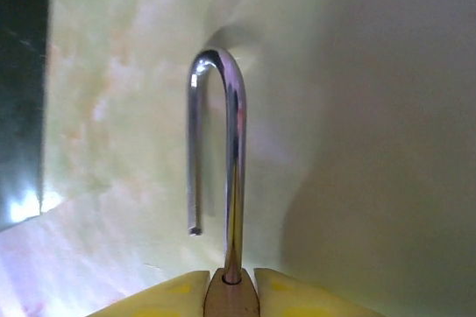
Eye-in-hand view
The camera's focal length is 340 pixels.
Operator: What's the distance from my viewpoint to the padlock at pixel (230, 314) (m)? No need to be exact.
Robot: 0.08
